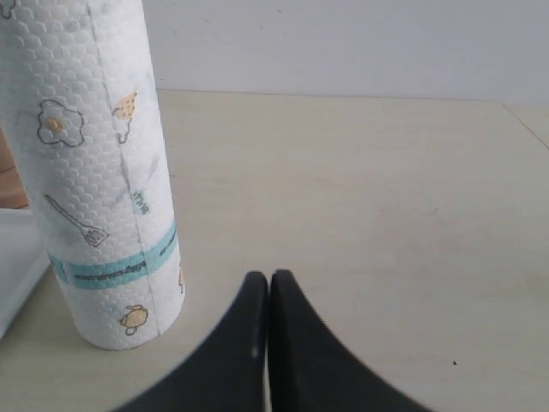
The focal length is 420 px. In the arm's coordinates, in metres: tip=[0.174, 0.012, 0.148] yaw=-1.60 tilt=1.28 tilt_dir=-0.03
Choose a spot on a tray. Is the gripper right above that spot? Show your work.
Tray: at (18, 274)
Going straight down, the gripper lands: below the image
Offset right in the image ≈ -0.204 m
Offset up in the image ≈ 0.159 m
Image right, in the arm's axes = (cos(yaw), sin(yaw)) = (cos(-1.60), sin(-1.60)) = (-0.029, -1.000)
Image up, in the arm's axes = (-sin(yaw), cos(yaw)) = (1.000, -0.029)
Move = offset right * image right + offset up * image up = -0.204 * (-0.029, -1.000) + 0.159 * (1.000, -0.029) = (0.165, 0.199) m
New position = tip + move = (0.174, 0.012) + (0.165, 0.199) = (0.339, 0.211) m
Length of the move = sqrt(0.165^2 + 0.199^2) = 0.259 m
Lined up (within 0.02 m)? 0.259 >= 0.02, so no
